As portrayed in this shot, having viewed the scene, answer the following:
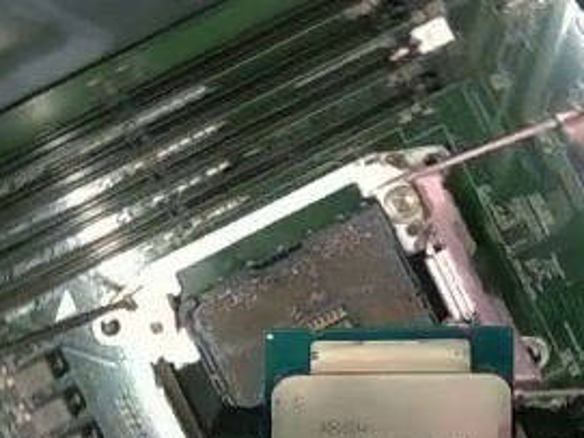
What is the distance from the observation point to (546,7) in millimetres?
220

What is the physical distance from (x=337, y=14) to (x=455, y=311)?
0.271ft

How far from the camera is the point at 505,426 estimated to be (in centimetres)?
15.3

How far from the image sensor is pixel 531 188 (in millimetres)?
224

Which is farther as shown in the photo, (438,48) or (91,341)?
(91,341)

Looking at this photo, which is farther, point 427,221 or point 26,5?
point 427,221

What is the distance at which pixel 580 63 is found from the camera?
0.723 ft

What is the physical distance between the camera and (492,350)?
159mm

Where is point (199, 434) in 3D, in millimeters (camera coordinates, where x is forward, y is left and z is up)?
(230, 24, -55)

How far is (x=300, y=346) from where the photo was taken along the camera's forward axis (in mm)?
157

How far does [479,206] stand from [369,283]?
3.5 cm

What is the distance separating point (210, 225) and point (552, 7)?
0.107 meters

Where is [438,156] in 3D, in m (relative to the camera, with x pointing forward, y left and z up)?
(0.223, -0.039, 0.017)

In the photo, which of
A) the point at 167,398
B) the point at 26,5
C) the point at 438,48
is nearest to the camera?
the point at 26,5

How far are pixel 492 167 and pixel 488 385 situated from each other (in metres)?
0.084

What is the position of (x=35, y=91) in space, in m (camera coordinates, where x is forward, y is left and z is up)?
(0.228, 0.068, 0.034)

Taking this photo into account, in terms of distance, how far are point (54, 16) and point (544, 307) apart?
0.465 feet

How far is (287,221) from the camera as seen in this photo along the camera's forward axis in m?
0.225

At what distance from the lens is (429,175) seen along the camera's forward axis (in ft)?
0.721

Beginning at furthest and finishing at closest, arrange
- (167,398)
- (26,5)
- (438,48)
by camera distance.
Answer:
1. (167,398)
2. (438,48)
3. (26,5)

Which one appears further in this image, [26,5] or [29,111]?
[29,111]

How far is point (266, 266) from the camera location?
225mm

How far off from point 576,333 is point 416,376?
89mm
